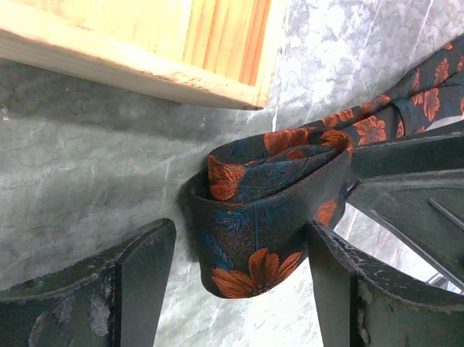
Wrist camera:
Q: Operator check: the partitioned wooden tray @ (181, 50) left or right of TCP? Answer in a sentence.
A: That's left.
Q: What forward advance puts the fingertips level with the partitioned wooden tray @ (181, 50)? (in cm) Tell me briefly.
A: Roughly 4.7 cm.
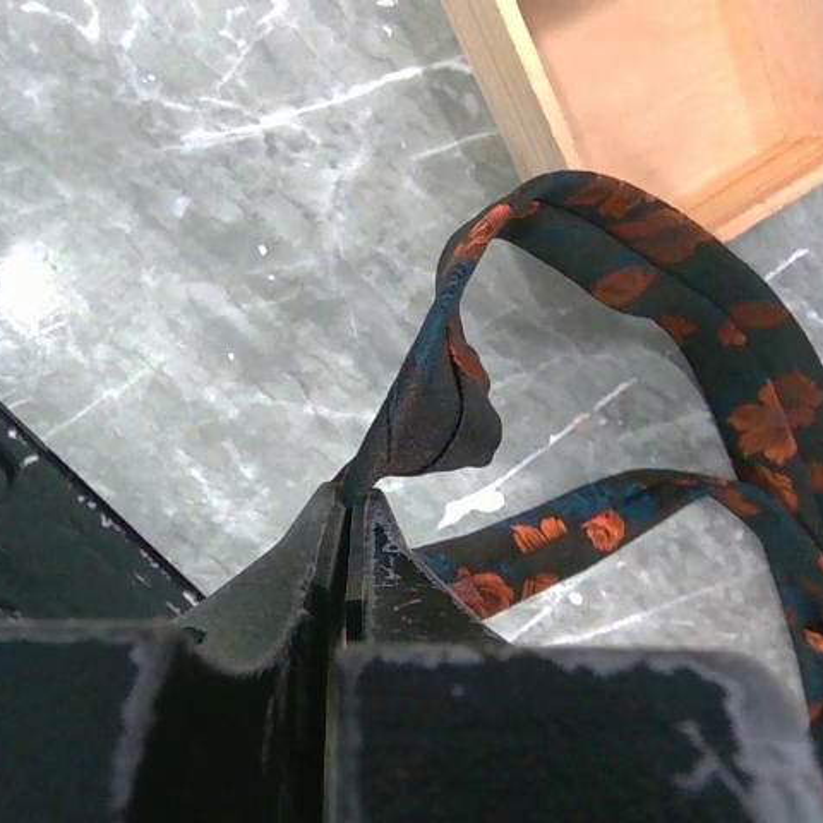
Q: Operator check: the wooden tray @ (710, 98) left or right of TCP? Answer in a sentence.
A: That's right.
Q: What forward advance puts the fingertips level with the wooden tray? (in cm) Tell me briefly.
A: Roughly 21.2 cm.
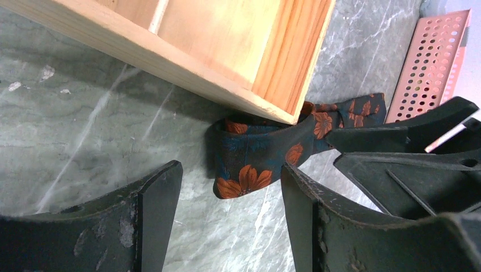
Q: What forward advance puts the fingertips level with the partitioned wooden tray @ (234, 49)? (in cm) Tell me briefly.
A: Roughly 7.9 cm.
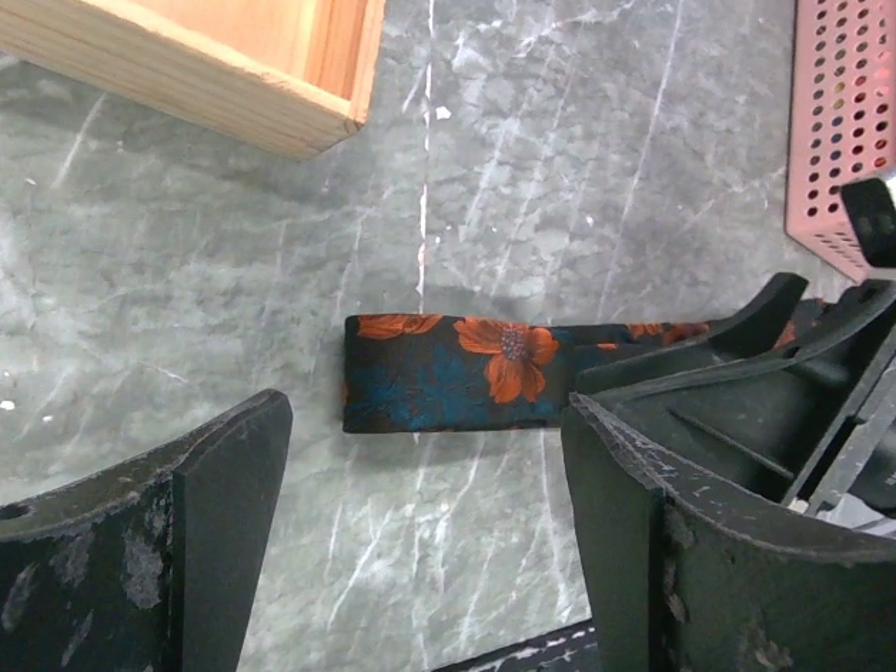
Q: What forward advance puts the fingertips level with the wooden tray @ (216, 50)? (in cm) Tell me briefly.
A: Roughly 9.1 cm.
